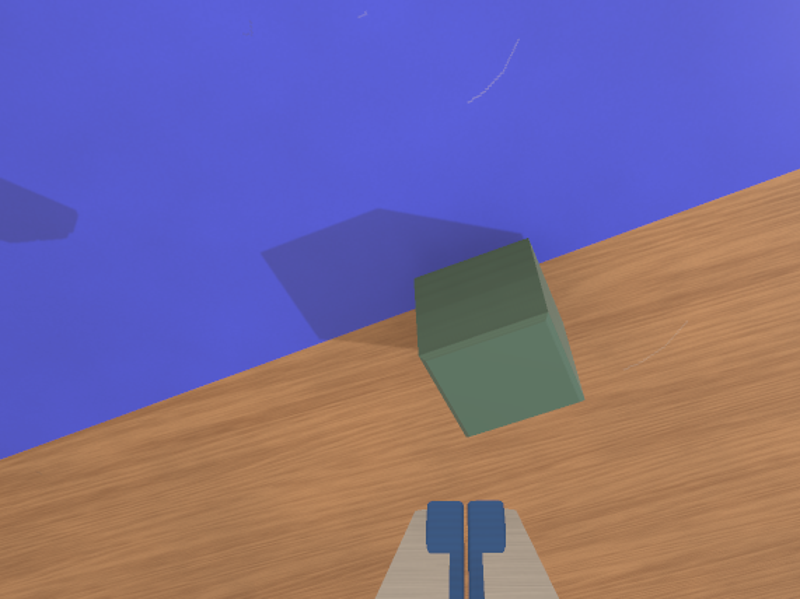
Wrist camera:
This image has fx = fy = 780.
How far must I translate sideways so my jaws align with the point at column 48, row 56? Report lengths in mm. left: 87 mm
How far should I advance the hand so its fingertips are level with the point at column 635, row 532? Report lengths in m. 0.114 m
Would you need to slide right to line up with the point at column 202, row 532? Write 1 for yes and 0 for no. 0
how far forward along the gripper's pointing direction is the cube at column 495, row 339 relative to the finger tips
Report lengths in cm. 3.7 cm
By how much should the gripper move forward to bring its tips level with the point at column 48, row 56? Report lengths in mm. 40 mm
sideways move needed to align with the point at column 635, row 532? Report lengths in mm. right: 63 mm
